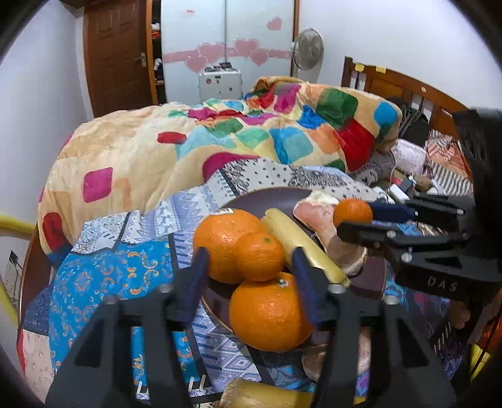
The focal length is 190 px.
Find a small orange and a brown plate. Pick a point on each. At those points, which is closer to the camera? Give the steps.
Small orange: at (260, 257), depth ≈ 11.1 cm
Brown plate: at (276, 195), depth ≈ 24.9 cm
Compare the depths: 11.1 < 24.9
Closer: small orange
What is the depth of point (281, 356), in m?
0.12
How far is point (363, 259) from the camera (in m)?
0.16
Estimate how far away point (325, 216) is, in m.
0.20
